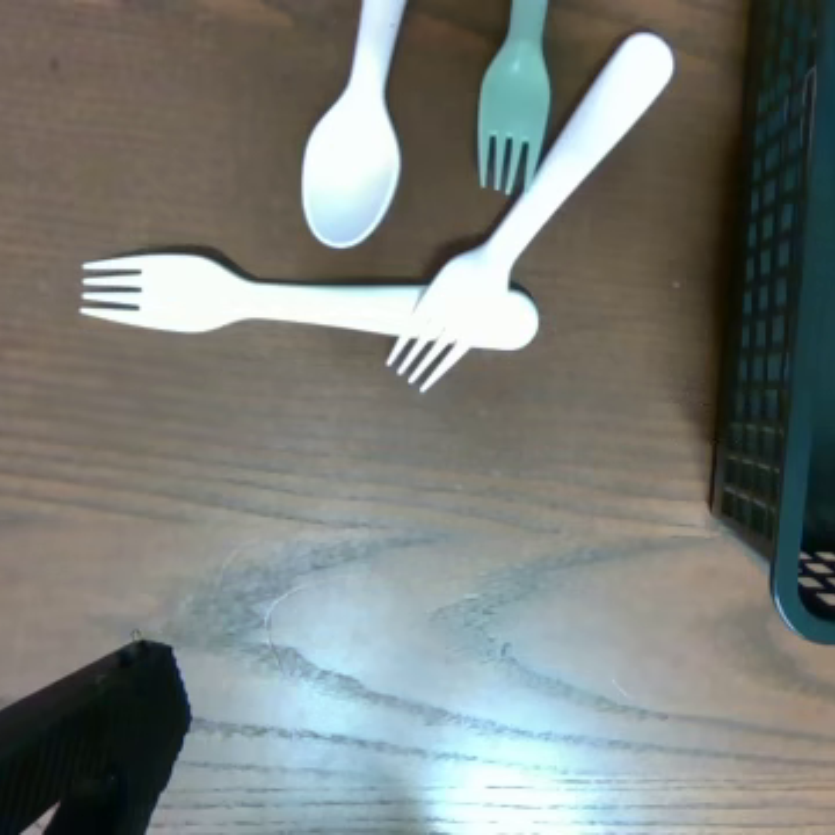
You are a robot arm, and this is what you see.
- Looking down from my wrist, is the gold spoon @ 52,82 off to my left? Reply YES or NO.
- No gold spoon in view
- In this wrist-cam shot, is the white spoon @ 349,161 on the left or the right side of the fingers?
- Left
